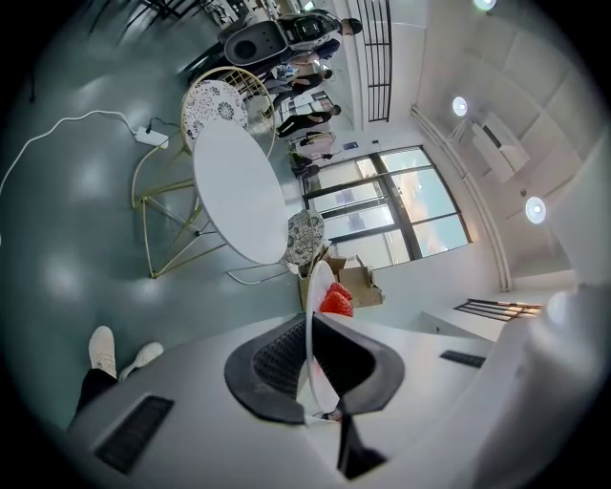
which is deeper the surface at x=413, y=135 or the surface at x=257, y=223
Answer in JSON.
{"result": "surface at x=413, y=135"}

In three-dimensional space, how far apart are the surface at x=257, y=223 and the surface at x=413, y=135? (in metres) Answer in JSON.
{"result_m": 6.00}

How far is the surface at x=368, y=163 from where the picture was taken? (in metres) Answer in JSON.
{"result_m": 3.95}

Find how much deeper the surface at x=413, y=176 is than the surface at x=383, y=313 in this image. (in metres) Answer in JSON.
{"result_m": 0.77}

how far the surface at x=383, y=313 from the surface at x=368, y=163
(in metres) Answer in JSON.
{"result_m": 4.18}

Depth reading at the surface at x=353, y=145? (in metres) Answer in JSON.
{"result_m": 3.86}

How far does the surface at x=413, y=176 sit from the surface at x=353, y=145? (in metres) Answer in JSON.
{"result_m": 2.05}

